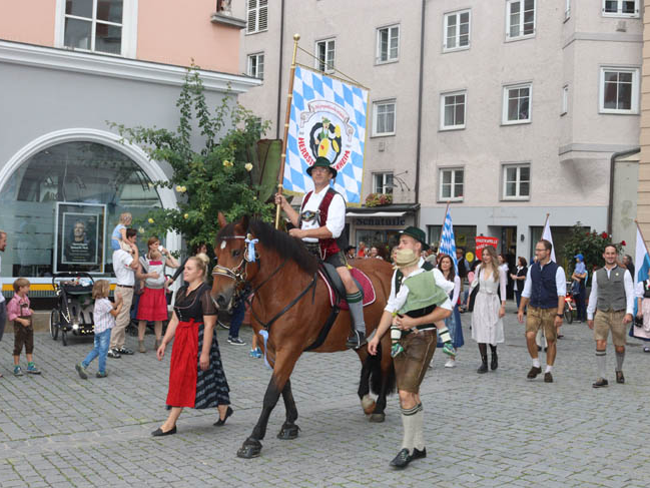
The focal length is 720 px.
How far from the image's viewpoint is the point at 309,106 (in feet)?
30.0

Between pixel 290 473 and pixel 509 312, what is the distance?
18.1m

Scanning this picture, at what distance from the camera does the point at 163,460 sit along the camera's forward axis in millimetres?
5991

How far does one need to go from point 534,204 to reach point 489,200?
193 centimetres

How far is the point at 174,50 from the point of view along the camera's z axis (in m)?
15.1

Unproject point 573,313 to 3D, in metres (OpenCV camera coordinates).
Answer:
(7.10, 1.97, 20.77)

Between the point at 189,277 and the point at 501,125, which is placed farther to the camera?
the point at 501,125

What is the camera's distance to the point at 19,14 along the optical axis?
13.3 m

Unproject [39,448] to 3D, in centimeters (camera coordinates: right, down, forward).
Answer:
(-248, 178, 625)

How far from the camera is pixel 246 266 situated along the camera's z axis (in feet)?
20.7

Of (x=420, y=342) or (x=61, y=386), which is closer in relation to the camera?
(x=420, y=342)

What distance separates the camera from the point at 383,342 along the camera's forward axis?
7.71 meters

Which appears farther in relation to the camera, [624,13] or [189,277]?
[624,13]

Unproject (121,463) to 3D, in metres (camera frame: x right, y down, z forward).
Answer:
(-1.66, 1.79, 5.88)

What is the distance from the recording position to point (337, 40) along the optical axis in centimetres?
3323

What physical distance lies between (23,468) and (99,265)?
923 centimetres

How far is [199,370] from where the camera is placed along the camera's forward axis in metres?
6.99

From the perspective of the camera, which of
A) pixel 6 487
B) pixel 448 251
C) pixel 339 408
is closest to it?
pixel 6 487

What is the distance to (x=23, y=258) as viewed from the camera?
13645 millimetres

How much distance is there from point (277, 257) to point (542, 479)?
290 centimetres

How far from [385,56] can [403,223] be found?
7440mm

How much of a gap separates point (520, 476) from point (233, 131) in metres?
10.1

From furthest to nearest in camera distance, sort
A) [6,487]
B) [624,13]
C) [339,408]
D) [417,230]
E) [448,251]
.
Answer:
[624,13] → [448,251] → [339,408] → [417,230] → [6,487]
